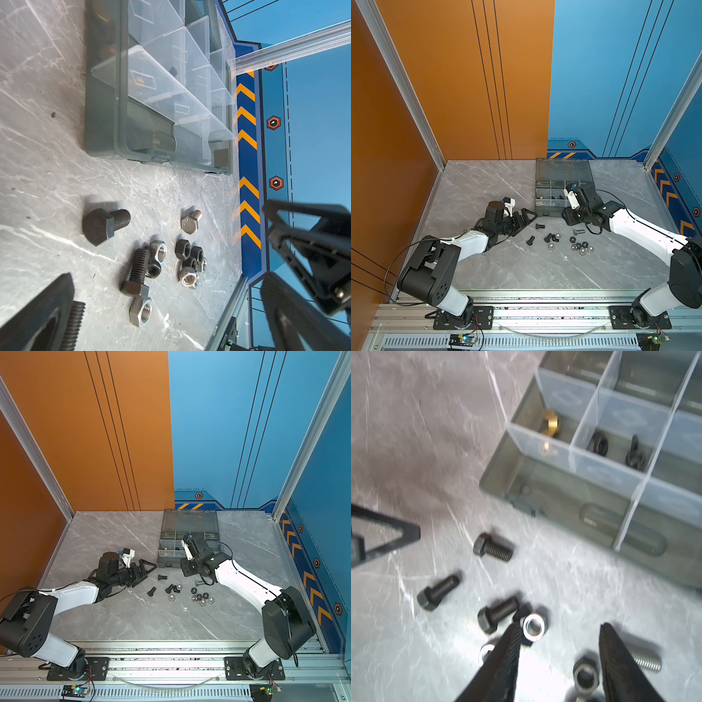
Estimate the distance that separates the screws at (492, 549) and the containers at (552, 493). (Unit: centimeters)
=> 9.0 centimetres
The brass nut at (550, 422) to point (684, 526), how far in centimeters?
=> 18.5 centimetres
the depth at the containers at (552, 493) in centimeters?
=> 23.4 centimetres
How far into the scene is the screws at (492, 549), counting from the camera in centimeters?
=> 23.1 centimetres
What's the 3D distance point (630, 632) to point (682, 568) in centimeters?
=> 8.0 centimetres
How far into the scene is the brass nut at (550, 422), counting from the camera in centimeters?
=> 23.0 centimetres
